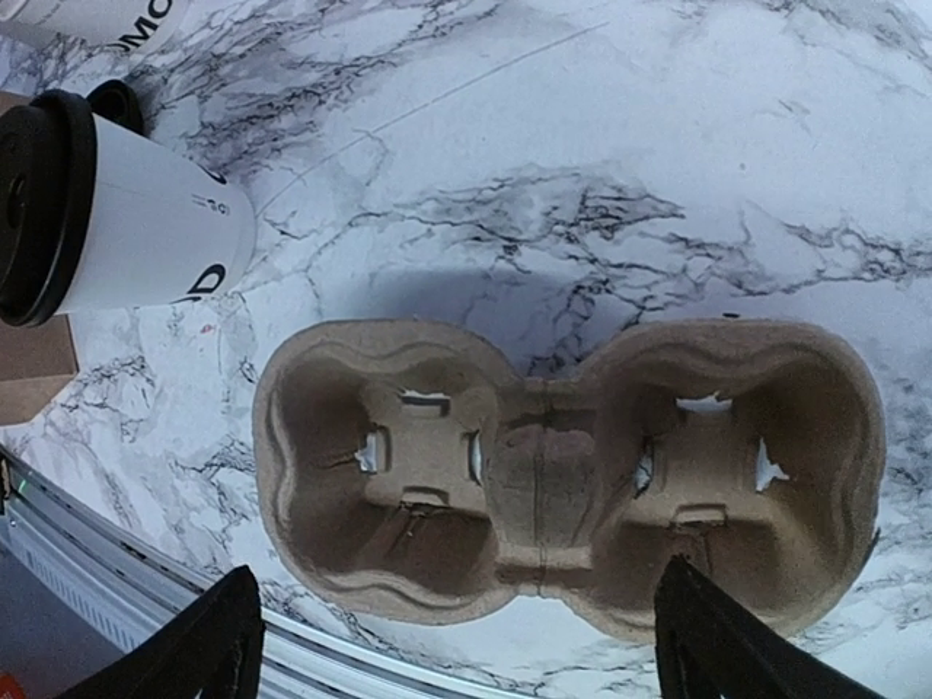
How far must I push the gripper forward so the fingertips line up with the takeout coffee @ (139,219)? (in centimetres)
The approach-axis offset between the TCP and the takeout coffee @ (139,219) is 9.4cm.
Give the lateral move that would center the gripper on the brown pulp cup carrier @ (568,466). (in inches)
The left/right displacement of the brown pulp cup carrier @ (568,466) relative to the tool tip is 1.2in to the right.
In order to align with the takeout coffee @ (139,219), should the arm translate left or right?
Aligning the TCP with the takeout coffee @ (139,219) requires a shift to the left.
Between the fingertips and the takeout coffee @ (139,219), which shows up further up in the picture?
In the picture, the takeout coffee @ (139,219) appears further up.
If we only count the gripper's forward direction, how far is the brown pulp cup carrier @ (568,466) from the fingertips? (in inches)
Measured along the approach axis, the fingertips are short of the brown pulp cup carrier @ (568,466) by 1.8in.
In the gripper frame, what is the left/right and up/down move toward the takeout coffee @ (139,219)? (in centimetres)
To center the takeout coffee @ (139,219) on the tool axis, the gripper moves 11.2cm to the left and 6.2cm up.
